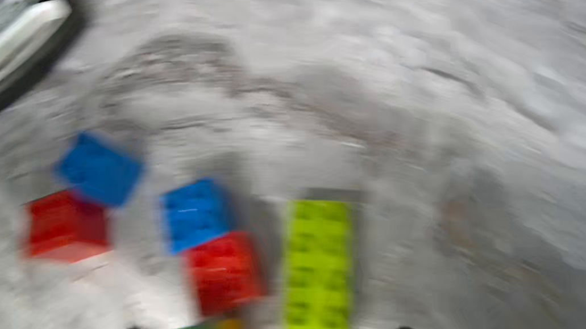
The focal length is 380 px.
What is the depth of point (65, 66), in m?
0.31
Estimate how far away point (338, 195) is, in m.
0.23
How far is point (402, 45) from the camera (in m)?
0.25
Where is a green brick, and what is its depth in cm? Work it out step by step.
Position in the image: (318, 239)
Endpoints: (286, 268), (352, 270)
Apparent size = sqrt((352 - 286)^2 + (270 - 268)^2) = 66 px
True size ≈ 3.4 cm
Distance from the camera = focal length * true size / apparent size = 380 * 3.4 / 66 = 19.6 cm
